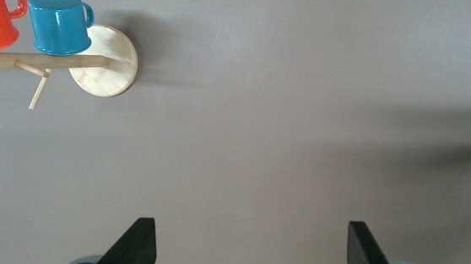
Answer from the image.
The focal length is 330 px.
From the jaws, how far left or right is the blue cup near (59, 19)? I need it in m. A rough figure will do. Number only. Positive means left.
0.28
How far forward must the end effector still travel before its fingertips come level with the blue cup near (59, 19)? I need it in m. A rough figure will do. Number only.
0.29
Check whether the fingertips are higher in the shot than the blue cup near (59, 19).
no
